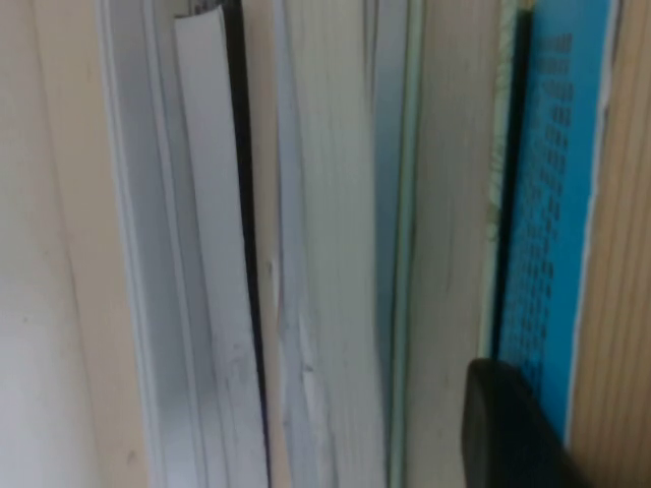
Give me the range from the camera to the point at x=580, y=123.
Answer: approximately 0.126 metres
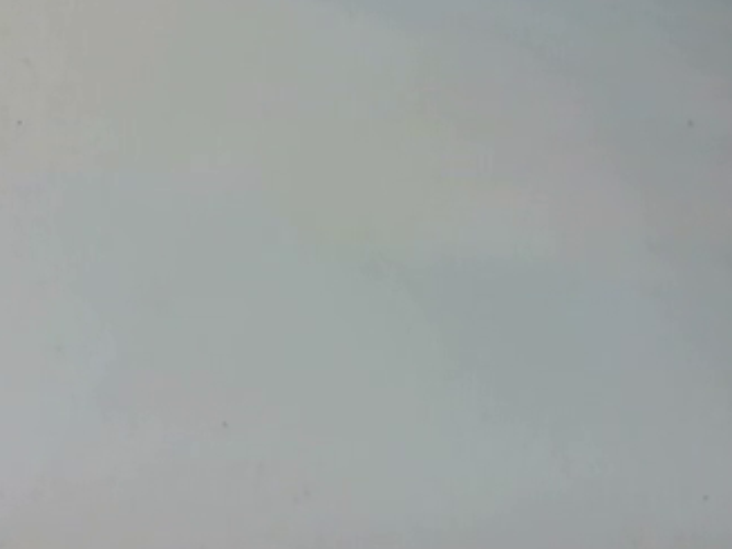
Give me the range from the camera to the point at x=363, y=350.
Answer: approximately 0.370 metres
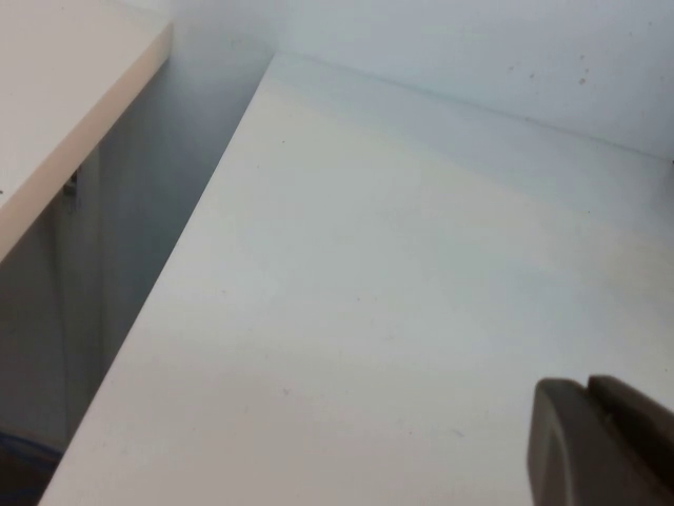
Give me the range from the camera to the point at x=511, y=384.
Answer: approximately 0.324 metres
